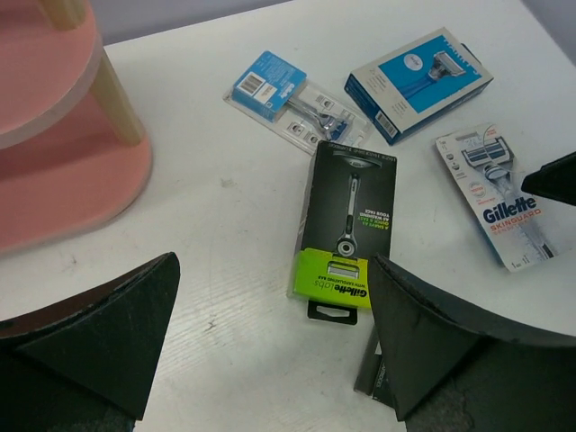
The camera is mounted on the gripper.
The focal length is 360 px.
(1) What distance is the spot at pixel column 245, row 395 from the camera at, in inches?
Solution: 14.5 inches.
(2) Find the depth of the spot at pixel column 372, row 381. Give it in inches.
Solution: 13.6 inches.
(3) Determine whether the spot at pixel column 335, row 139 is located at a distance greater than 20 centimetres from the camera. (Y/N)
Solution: Y.
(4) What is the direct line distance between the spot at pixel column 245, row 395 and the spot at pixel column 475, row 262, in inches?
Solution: 12.8 inches.
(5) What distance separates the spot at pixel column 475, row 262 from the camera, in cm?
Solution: 45.0 centimetres.
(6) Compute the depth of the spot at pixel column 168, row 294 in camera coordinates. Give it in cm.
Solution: 13.8 centimetres.
